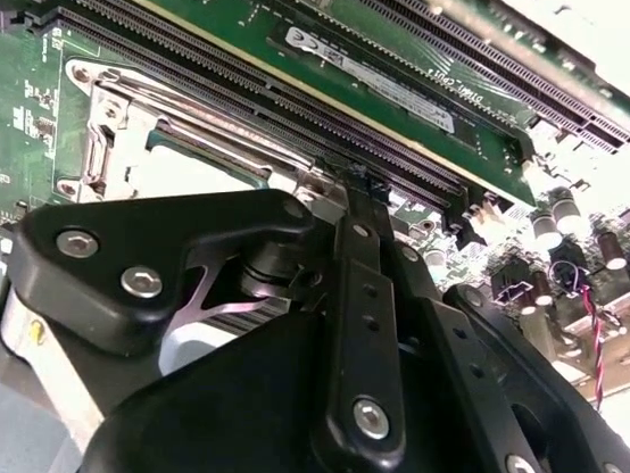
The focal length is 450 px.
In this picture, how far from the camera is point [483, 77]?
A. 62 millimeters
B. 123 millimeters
B
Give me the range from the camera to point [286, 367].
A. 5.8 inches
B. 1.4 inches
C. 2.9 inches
C
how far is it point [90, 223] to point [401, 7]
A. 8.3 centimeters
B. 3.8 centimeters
A
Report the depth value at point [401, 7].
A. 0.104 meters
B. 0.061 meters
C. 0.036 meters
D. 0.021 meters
A
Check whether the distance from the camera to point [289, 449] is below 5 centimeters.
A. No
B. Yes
A
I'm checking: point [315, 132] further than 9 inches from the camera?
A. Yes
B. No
B
